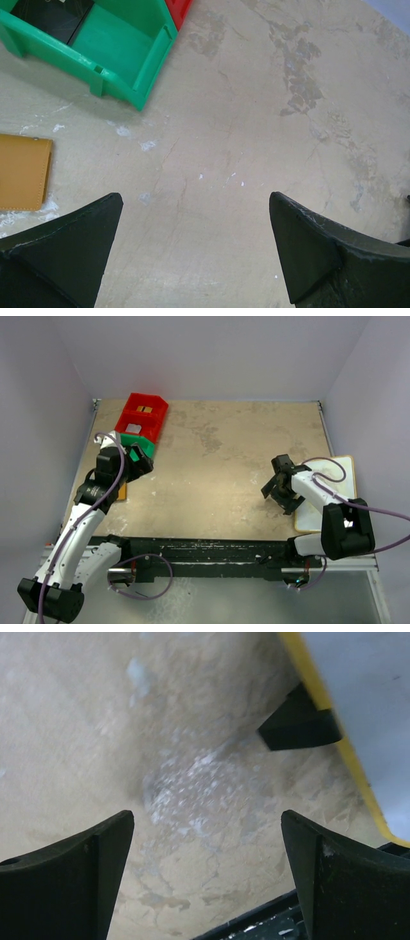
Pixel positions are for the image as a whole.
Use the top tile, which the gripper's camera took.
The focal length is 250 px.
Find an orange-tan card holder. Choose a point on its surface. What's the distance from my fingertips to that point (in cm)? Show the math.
Where the fingertips would meet: pixel (194, 198), depth ≈ 14.8 cm
Orange-tan card holder: pixel (22, 172), depth ≈ 25.8 cm
Ahead = object depth − fingertip depth = 25.8 − 14.8 = 11.0 cm
Right of the fingertips ≈ -18.6 cm
Down from the fingertips ≈ -0.7 cm
Straight-line distance = √(ahead² + right² + down²) = √(11.0² + (-18.6)² + (-0.7)²) = 21.6 cm
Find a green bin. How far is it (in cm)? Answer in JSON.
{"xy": [116, 51], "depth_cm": 32.2}
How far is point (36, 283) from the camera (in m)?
0.073
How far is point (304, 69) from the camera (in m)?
0.463
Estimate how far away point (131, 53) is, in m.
0.330
